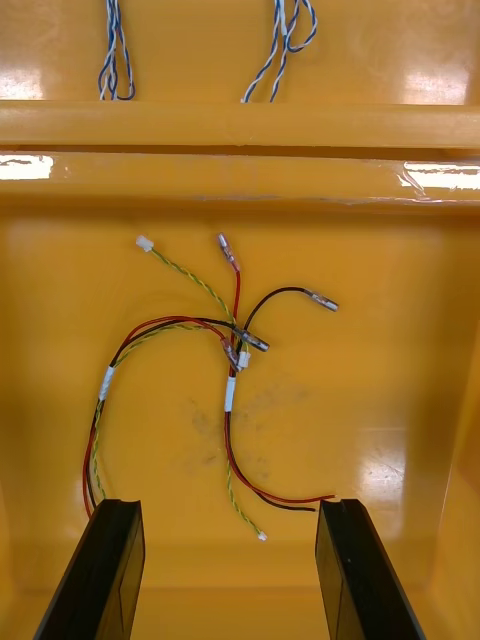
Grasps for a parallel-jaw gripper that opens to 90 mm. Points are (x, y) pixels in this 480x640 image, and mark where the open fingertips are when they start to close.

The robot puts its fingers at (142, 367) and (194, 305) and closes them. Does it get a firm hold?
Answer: No

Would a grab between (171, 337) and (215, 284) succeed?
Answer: No

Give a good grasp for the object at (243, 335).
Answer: [[198, 362], [267, 306]]

